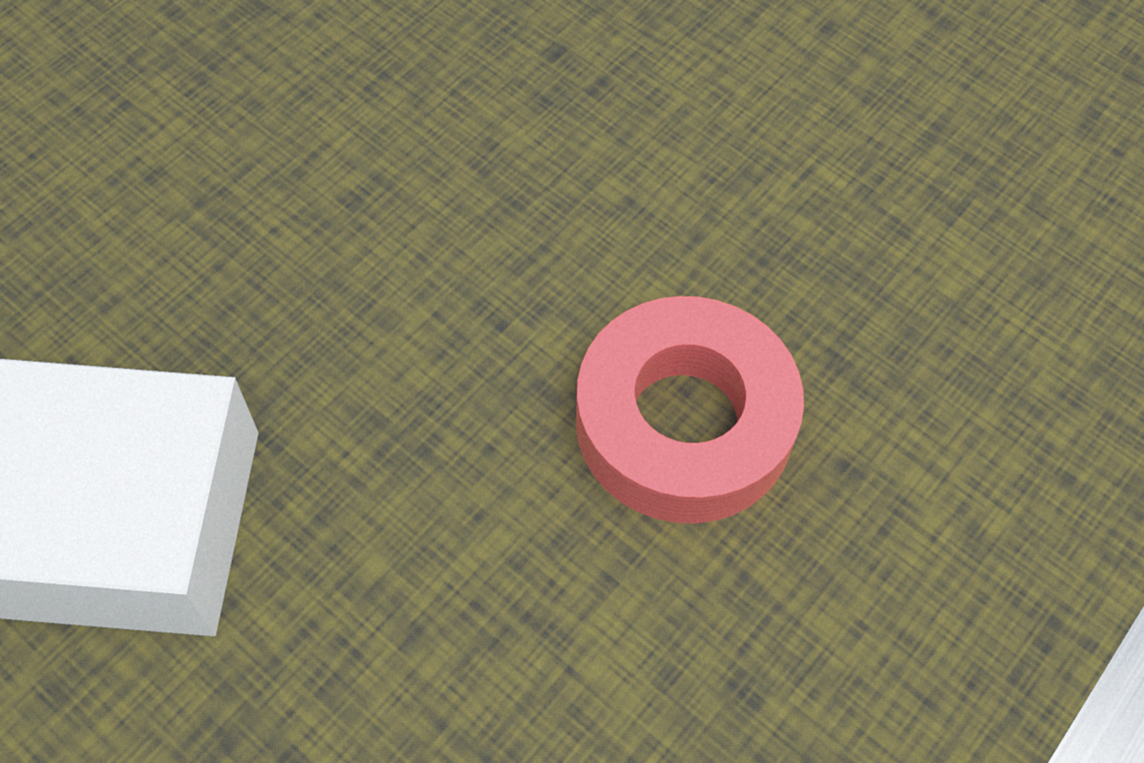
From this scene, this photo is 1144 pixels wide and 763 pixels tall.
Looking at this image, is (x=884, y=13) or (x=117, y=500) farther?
(x=884, y=13)

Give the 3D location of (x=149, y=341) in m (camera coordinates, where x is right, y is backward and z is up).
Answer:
(-0.129, -0.414, 0.012)

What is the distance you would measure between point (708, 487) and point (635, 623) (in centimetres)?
4.3

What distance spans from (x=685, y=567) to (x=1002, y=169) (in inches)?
7.05

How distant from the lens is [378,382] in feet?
1.34

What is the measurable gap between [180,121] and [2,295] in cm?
8.3

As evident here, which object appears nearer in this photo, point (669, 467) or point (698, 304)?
point (669, 467)

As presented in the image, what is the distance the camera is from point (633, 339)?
396 millimetres

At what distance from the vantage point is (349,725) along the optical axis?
0.36 metres

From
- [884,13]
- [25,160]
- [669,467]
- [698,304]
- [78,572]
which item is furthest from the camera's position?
[884,13]

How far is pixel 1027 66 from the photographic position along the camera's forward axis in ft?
1.55

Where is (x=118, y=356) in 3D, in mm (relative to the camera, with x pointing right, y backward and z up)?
(-138, -412, 8)

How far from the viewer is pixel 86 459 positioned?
0.36 meters

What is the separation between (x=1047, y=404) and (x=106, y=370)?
0.27 m

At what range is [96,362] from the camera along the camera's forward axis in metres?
0.41

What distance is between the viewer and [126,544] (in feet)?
1.13

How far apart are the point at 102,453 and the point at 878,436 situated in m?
0.22

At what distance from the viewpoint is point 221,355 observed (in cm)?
41.2

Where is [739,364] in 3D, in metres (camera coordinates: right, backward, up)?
(0.048, -0.392, 0.005)

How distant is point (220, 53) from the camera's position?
18.45 inches

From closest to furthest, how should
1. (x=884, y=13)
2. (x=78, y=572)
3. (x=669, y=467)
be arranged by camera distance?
(x=78, y=572), (x=669, y=467), (x=884, y=13)

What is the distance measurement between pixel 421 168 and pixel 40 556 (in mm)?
176
